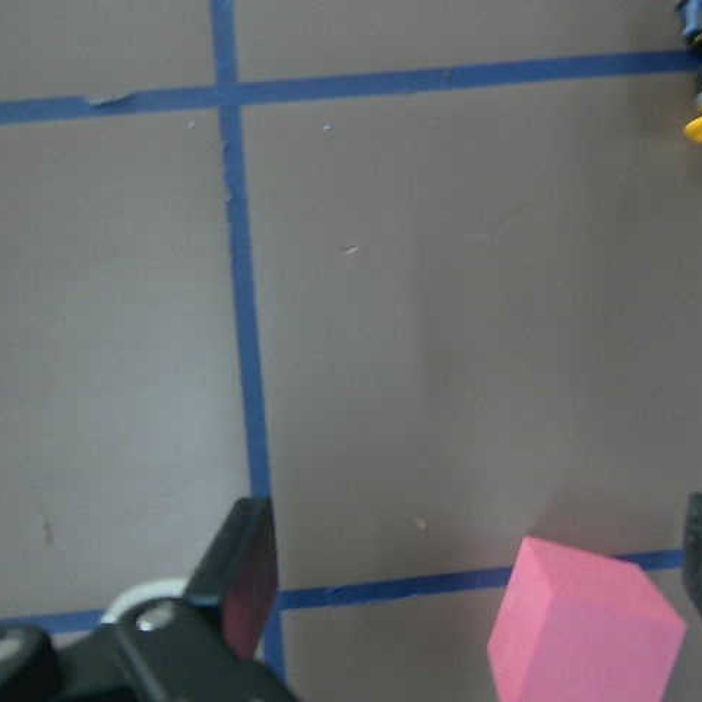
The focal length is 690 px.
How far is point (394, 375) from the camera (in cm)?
32.4
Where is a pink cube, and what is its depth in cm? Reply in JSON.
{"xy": [584, 632], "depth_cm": 27.7}
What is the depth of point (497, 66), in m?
0.313
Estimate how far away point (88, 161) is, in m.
0.308
